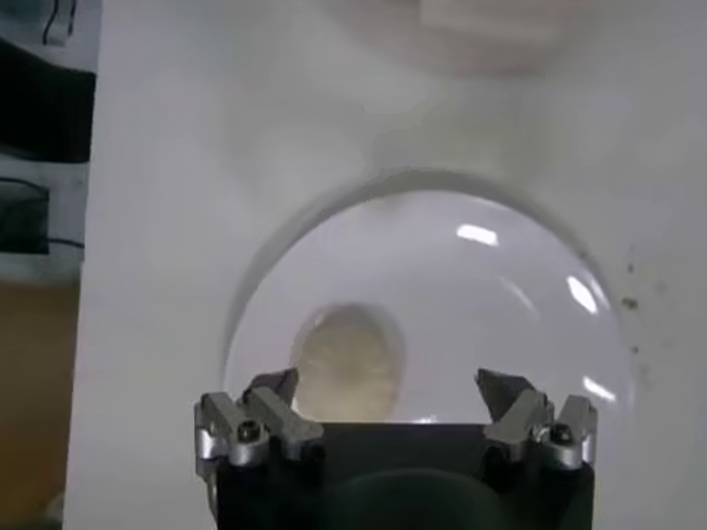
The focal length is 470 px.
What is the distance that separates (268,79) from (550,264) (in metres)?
0.27

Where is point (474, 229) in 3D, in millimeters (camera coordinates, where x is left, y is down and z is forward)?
(-92, -27, 355)

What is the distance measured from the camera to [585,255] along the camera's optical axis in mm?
381

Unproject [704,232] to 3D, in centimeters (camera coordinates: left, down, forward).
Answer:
(-29.7, -2.7, 38.7)

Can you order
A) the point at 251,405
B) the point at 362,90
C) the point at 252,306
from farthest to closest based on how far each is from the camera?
the point at 362,90 > the point at 252,306 > the point at 251,405

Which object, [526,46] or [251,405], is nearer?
[251,405]

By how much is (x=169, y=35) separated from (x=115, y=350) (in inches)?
9.87

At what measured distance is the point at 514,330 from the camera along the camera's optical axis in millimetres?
371

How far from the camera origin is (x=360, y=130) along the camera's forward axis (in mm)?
379

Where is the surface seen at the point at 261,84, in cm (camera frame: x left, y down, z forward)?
(7.3, -14.4, 37.8)

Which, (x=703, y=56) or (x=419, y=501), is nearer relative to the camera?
(x=419, y=501)

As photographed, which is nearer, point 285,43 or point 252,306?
point 252,306

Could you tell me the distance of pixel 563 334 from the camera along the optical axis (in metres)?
0.37

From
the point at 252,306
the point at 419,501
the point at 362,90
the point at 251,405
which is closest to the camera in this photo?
the point at 419,501

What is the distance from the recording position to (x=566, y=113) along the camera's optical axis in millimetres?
388

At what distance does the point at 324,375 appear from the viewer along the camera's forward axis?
0.36 metres

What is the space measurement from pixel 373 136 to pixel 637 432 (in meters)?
0.32

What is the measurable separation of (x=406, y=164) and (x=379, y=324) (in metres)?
0.13

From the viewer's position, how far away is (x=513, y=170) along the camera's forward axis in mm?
382

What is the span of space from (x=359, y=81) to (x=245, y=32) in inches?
3.91

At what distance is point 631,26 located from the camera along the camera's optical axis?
0.40 m

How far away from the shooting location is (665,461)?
37.3cm

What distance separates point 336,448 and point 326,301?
0.21 metres
